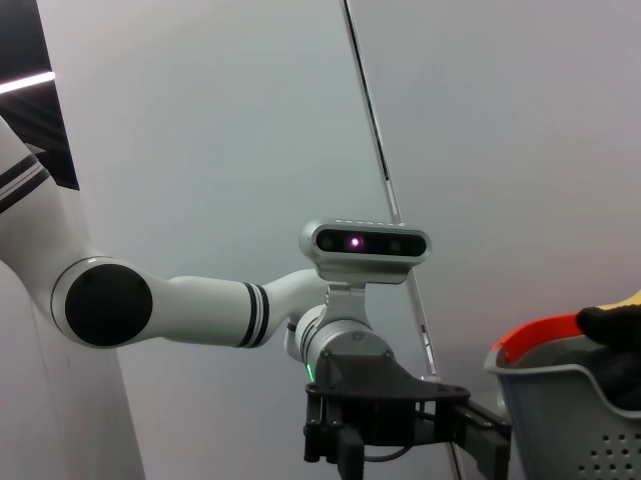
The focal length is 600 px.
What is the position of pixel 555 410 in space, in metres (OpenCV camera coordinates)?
(0.160, 0.119, 0.430)

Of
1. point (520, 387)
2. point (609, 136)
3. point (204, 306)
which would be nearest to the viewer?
point (520, 387)

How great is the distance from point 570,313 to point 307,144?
351 millimetres

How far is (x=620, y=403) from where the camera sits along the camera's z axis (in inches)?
16.16

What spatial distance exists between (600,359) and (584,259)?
0.266m

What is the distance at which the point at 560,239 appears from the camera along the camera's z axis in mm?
692

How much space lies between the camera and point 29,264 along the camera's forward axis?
1.494 feet

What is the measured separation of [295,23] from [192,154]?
0.201 m

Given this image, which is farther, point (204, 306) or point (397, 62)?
point (397, 62)

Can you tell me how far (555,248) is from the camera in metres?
0.692

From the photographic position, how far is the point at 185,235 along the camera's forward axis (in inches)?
29.29

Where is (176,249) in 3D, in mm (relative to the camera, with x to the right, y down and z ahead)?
(-184, 9, 745)

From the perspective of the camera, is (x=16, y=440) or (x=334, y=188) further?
(x=16, y=440)

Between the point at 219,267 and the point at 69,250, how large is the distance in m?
0.277

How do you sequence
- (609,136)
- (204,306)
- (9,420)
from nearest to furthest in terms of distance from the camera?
1. (204,306)
2. (609,136)
3. (9,420)

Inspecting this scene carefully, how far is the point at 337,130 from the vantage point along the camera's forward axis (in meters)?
0.722

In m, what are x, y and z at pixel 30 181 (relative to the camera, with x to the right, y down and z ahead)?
(-0.208, -0.043, 0.430)

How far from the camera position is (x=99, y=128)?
0.769 meters

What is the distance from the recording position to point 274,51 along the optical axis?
0.735 m

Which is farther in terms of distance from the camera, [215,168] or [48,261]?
[215,168]

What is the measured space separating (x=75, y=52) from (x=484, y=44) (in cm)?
50.5

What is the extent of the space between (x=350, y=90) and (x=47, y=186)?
38.5cm

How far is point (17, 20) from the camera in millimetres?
3959
